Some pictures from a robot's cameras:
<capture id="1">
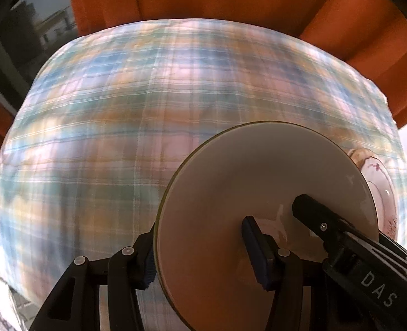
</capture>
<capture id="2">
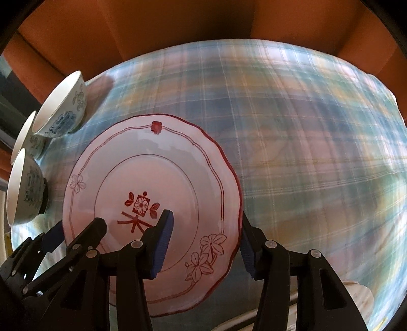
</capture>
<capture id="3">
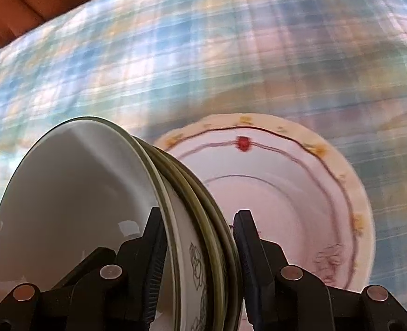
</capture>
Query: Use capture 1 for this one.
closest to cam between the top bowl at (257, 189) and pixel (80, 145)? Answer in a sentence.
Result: The top bowl at (257, 189) is closer to the camera.
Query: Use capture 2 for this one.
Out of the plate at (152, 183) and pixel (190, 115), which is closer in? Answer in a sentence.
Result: The nearer one is the plate at (152, 183).
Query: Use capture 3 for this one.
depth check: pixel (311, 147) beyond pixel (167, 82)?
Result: No.
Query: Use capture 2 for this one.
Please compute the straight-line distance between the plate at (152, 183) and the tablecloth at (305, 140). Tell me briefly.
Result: 16.0 cm
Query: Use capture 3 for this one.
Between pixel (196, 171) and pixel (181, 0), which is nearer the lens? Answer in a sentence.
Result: Pixel (196, 171) is nearer the lens.
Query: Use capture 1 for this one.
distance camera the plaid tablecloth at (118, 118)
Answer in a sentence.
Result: That's 18.6 cm.
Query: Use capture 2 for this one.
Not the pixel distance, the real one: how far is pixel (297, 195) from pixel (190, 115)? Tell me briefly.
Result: Roughly 13.8 cm.
